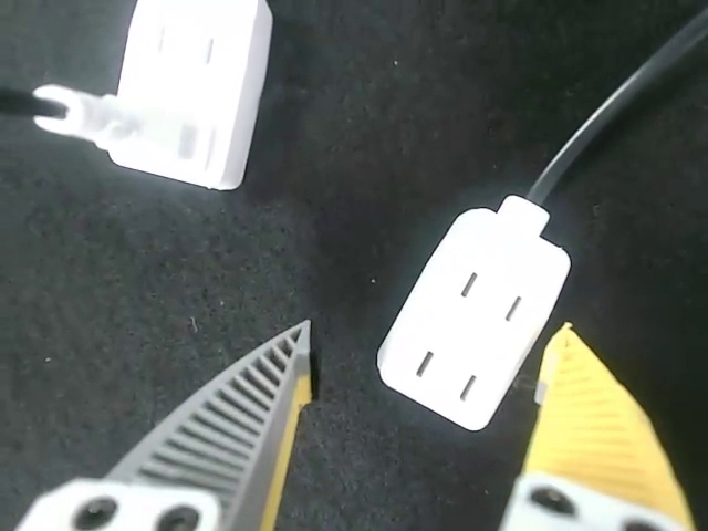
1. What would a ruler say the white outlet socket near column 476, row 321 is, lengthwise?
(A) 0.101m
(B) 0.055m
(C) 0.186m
(B)
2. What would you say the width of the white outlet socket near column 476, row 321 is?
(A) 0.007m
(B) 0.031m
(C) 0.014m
(B)
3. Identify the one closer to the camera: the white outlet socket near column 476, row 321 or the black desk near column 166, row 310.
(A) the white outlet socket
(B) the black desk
(A)
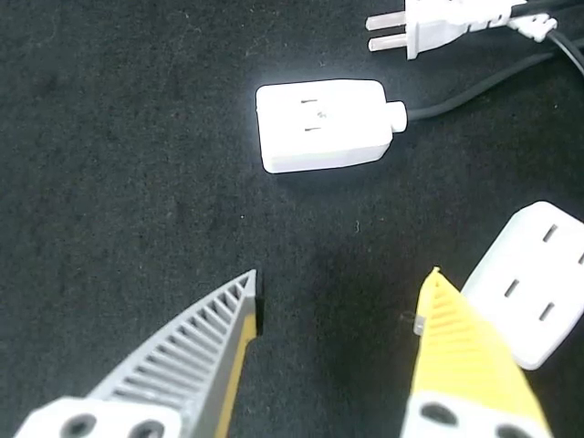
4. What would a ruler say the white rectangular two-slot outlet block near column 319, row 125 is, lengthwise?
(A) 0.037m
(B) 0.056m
(B)
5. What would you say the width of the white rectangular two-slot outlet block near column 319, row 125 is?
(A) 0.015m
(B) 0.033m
(B)
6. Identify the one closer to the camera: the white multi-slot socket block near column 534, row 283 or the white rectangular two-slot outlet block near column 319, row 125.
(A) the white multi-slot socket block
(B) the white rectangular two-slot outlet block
(A)
